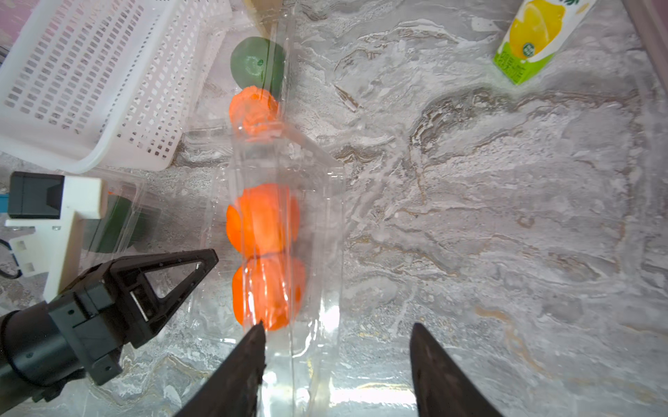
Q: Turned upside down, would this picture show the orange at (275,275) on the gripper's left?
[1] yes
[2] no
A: [2] no
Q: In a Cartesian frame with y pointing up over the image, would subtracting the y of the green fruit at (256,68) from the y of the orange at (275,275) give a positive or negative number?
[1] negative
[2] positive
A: [1] negative
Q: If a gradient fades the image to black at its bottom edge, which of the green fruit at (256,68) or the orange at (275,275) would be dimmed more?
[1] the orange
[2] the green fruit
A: [1] the orange
